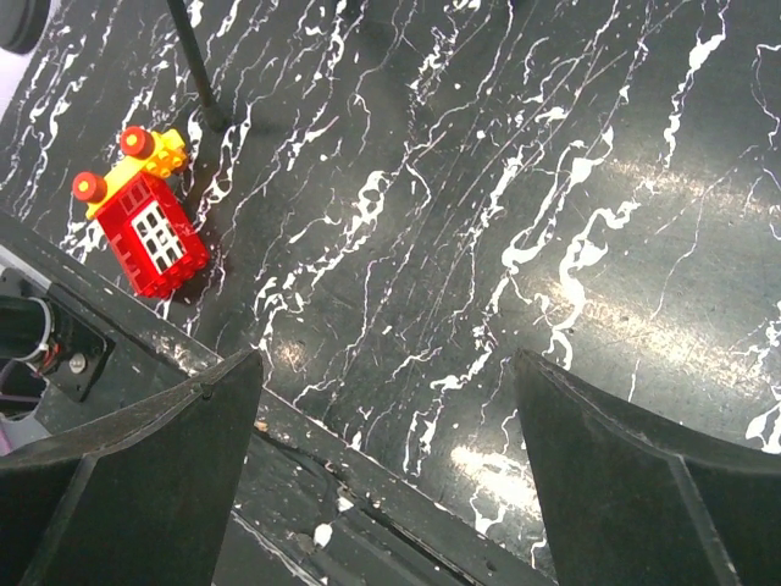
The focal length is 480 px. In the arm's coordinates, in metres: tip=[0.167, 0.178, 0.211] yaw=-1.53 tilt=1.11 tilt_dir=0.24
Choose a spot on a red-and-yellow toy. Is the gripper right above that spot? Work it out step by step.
Red-and-yellow toy: at (159, 249)
Spot straight below the gripper: (494, 382)
Error right in the image ≈ -0.312 m
Error up in the image ≈ 0.129 m
Image right, in the arm's axes = (cos(yaw), sin(yaw)) = (cos(-1.53), sin(-1.53)) = (0.041, -0.999)
Image up, in the arm's axes = (-sin(yaw), cos(yaw)) = (0.999, 0.041)
Move = error right · image right + error up · image up = -0.312 · (0.041, -0.999) + 0.129 · (0.999, 0.041) = (0.116, 0.317) m
New position = tip + move = (0.167, 0.178) + (0.116, 0.317) = (0.283, 0.495) m
Length of the move = √(0.116² + 0.317²) = 0.338 m
Lined up (within 0.02 m)? 0.338 ≥ 0.02, so no
